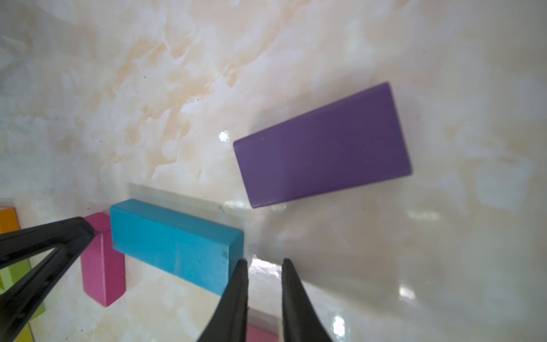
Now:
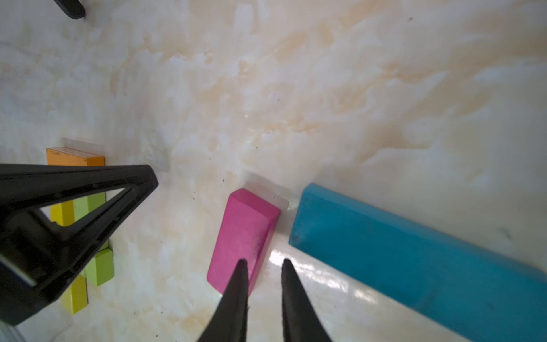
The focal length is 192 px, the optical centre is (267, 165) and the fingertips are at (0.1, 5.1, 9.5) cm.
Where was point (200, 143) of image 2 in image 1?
[68, 183]
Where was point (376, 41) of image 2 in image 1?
[134, 93]
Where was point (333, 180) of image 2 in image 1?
[141, 194]
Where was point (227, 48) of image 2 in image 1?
[64, 107]
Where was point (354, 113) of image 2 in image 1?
[138, 144]
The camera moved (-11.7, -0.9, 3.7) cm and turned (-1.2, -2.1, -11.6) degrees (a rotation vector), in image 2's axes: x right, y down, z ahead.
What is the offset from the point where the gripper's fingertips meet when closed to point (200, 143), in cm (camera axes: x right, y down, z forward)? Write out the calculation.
In image 1: (68, 183)
Lens distortion: small
Corrected for the turn = (68, 183) rotated by (1.2, 2.1, 11.6) degrees = (83, 140)
Disparity in x = 83 − 200 = -117 px
Pixels from centre = 83 − 267 = -184 px
Depth = (focal length × move right − pixels from centre × move ahead) ÷ disparity = (192 × (-11.7) − (-184) × 3.7) ÷ (-117) = (-2246.4 − (-680.8)) ÷ (-117) = -1565.6 ÷ (-117) = 13.4 cm
Right of the camera = (x − centre x) × depth ÷ focal length = (200 − 267) × 13.4 ÷ 192 = -4.7 cm
Down from the camera = (y − centre y) × depth ÷ focal length = (143 − 165) × 13.4 ÷ 192 = -1.5 cm
Offset = (right, down, depth) − fingertips = (-4.7, -1.5, 13.4) − (0.1, 5.1, 9.5) = (-4.8, -6.6, 3.9) cm
If I closed now, would that point be between the fingertips? no
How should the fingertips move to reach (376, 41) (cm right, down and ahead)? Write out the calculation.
In image 1: (134, 93)
Lens distortion: small
Corrected for the turn = (134, 93) rotated by (1.2, 2.1, 11.6) degrees = (160, 66)
Disparity in x = 160 − 376 = -216 px
Pixels from centre = 160 − 267 = -107 px
Depth = (focal length × move right − pixels from centre × move ahead) ÷ disparity = (192 × (-11.7) − (-107) × 3.7) ÷ (-216) = (-2246.4 − (-395.9)) ÷ (-216) = -1850.5 ÷ (-216) = 8.6 cm
Right of the camera ≈ 4.9 cm
Down from the camera ≈ -5.2 cm
Offset = (right, down, depth) − fingertips = (4.9, -5.2, 8.6) − (0.1, 5.1, 9.5) = (4.8, -10.3, -0.9) cm
If I closed now, would that point be between the fingertips? no
